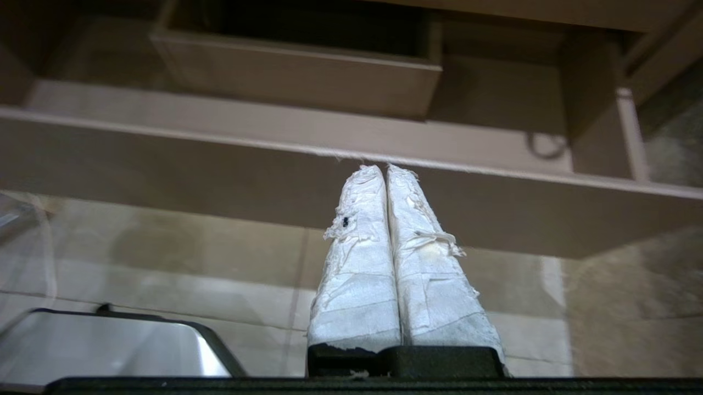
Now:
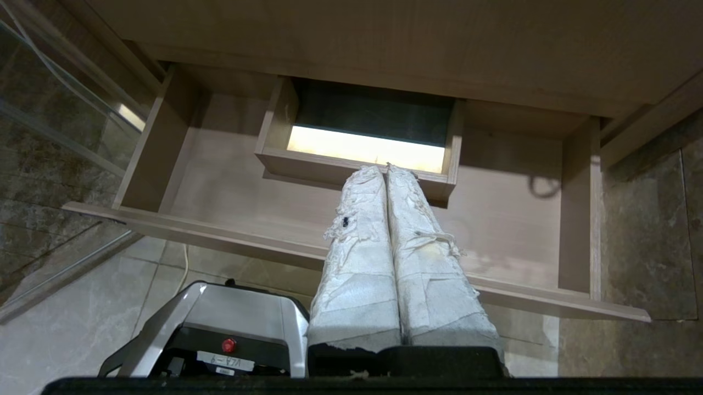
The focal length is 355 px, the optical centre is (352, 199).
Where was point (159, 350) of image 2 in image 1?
out of view
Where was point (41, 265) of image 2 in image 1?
out of view
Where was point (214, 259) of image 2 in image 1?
[97, 280]
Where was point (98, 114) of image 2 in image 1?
out of view
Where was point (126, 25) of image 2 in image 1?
out of view
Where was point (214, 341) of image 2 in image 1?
out of view
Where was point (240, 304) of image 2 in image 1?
[107, 339]
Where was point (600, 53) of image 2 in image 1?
out of view
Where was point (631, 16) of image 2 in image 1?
out of view
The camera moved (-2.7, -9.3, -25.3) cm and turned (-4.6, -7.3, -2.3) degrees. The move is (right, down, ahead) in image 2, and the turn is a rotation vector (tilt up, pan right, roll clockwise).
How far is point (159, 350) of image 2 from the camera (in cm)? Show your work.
Same point in image 1: out of view, so can't triangulate
Depth by eye ≈ 76.2 cm
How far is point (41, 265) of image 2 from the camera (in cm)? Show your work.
Same point in image 1: out of view, so can't triangulate
Depth by eye ≈ 108.4 cm
